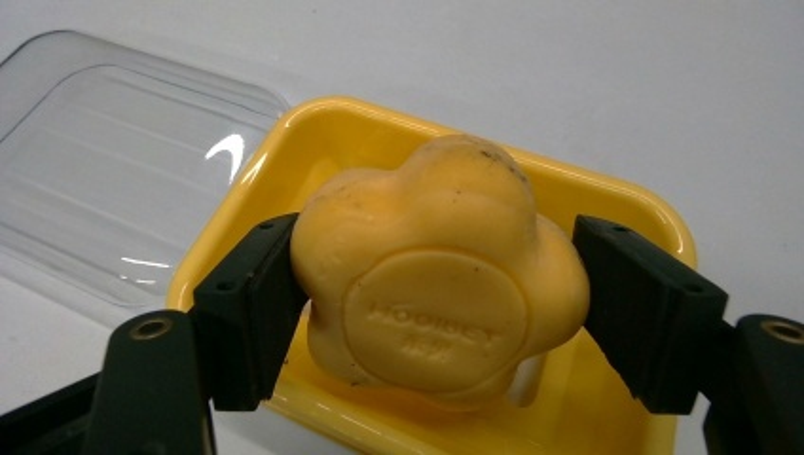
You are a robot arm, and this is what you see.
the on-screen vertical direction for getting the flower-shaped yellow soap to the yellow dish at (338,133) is up
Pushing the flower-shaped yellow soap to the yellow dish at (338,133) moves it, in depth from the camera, farther
